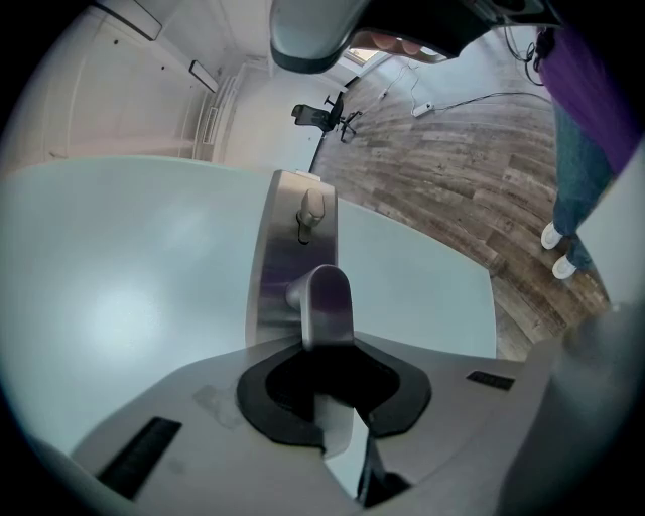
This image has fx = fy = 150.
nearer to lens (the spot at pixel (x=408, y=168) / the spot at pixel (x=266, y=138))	The spot at pixel (x=408, y=168)
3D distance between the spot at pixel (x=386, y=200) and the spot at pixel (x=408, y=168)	0.37m
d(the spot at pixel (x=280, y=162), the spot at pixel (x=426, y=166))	3.55m
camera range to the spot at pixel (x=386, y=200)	1.44m
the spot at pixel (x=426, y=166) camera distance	1.02m
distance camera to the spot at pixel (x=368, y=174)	1.77m
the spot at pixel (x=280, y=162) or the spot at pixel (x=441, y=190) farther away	The spot at pixel (x=280, y=162)
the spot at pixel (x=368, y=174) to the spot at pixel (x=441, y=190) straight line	1.08m
